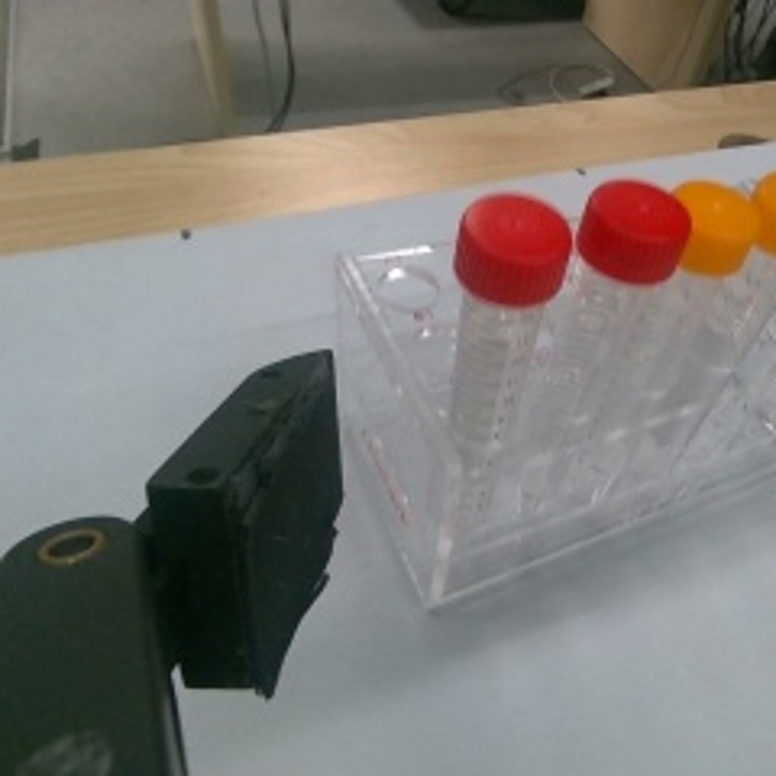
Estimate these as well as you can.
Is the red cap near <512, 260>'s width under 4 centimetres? Yes
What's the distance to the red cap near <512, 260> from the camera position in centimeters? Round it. 14 centimetres
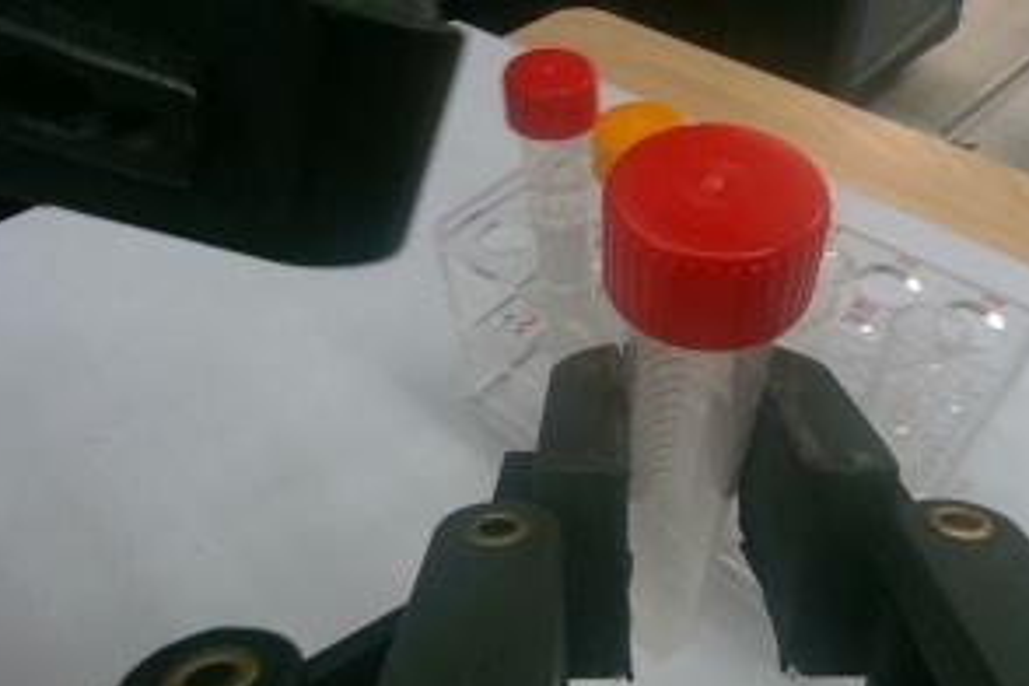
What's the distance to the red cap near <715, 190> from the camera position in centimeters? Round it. 6 centimetres
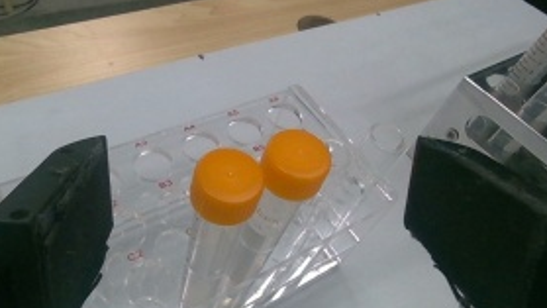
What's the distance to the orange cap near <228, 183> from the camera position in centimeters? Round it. 12 centimetres
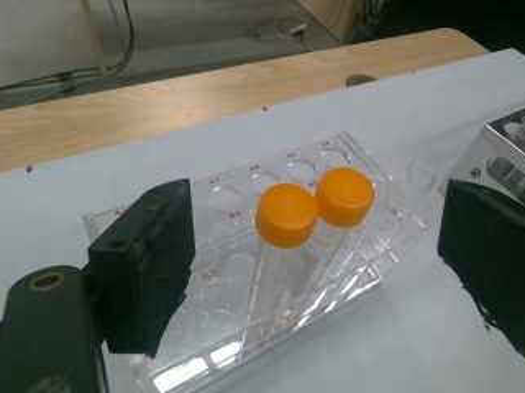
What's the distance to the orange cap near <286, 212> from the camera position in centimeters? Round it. 12 centimetres
